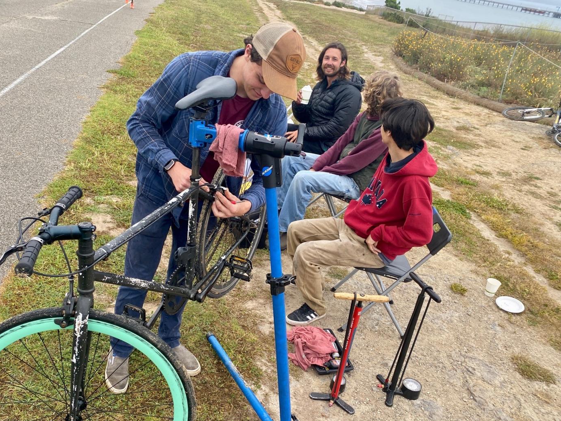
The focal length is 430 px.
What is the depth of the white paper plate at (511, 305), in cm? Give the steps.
Edge pixels: (495, 300), (524, 309)
True size ≈ 30.2 cm
Apparent size = sqrt((524 - 495)^2 + (309 - 300)^2) = 30 px
Depth = focal length * true size / apparent size = 430 * 30.2 / 30 = 432.9 cm
